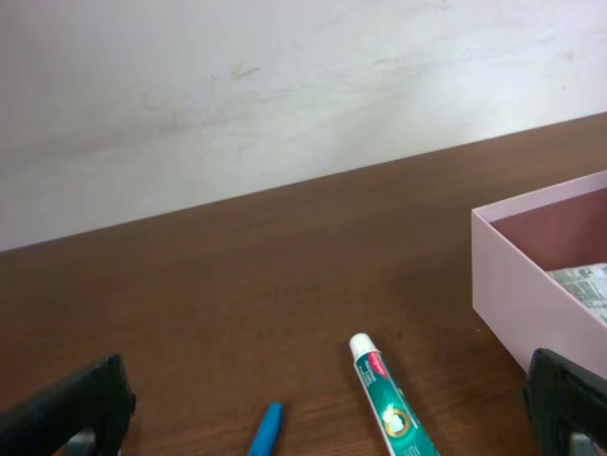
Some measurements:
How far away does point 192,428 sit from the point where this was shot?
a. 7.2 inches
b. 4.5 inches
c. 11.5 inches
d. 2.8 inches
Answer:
c
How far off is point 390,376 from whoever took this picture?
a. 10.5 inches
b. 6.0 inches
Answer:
a
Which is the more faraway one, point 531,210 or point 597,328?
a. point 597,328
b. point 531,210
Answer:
b
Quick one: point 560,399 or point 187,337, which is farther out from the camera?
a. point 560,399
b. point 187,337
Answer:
b
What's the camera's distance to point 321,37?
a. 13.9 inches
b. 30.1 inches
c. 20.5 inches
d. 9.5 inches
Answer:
c
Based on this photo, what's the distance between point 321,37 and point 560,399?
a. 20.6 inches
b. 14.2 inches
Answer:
a
